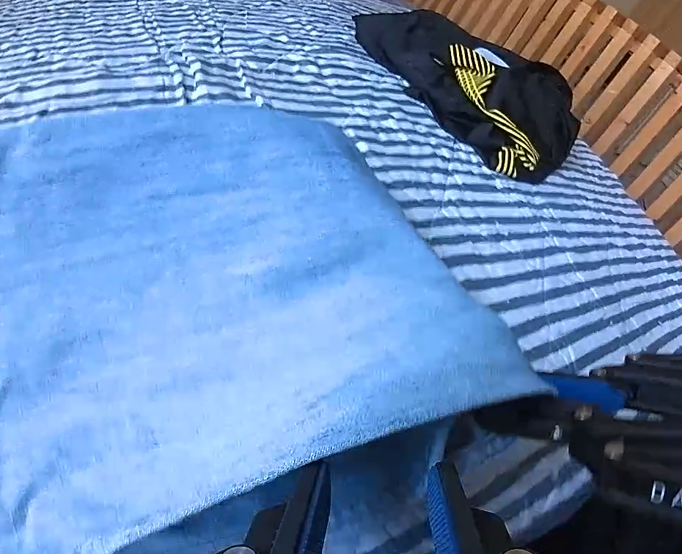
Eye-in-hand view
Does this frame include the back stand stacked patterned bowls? No.
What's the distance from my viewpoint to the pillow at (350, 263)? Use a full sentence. I don't see any pillow in this image.
Point (500, 296) vs the wooden slatted rail at (633, 95): is the first one nearer the camera? Yes.
Find the striped bed cover. Give the pixel, then the depth in m. (561, 263), 0.385 metres
